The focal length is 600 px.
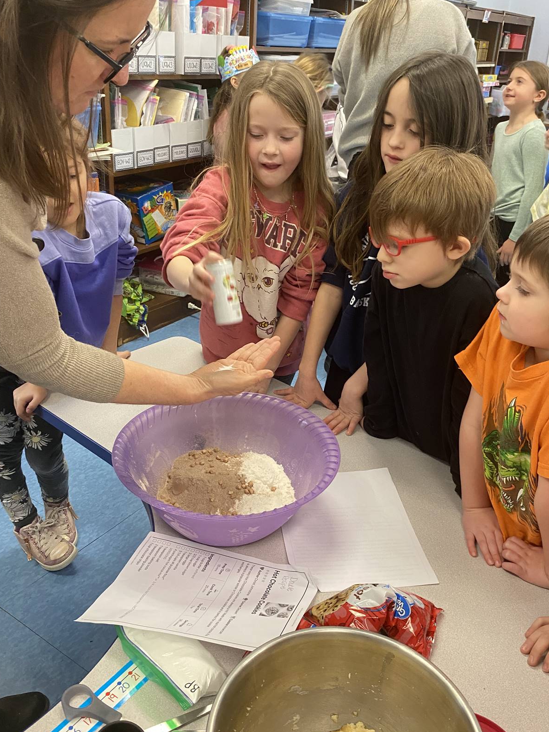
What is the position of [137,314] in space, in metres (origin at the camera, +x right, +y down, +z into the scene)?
(-0.77, -0.29, 3.37)

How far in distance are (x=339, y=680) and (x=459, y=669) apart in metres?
0.18

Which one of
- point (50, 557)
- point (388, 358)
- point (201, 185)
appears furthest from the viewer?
point (50, 557)

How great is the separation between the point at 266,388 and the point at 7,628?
109cm

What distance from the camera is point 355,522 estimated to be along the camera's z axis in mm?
1086

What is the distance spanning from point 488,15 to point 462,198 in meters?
5.35

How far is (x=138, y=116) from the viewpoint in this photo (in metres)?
3.03

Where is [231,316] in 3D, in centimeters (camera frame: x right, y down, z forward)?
(-8, -9, 108)

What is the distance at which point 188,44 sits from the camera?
3008 millimetres

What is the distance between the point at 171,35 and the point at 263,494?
266cm

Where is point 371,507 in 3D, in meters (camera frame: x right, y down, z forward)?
(0.18, 0.26, 1.12)

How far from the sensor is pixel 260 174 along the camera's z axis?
1.49m

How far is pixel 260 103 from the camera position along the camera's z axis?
142 centimetres

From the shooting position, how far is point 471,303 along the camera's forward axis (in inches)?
45.6

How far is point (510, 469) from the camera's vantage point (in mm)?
1033

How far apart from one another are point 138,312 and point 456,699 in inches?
116

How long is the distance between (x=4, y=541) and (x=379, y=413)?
4.77ft

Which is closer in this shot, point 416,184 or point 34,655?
point 416,184

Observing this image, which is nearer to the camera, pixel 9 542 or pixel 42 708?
pixel 42 708

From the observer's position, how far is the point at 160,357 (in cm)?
162

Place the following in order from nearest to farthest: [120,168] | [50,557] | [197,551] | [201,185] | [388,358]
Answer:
[197,551] → [388,358] → [201,185] → [50,557] → [120,168]

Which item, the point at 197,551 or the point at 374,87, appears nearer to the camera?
the point at 197,551

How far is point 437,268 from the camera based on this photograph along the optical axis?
1156 millimetres
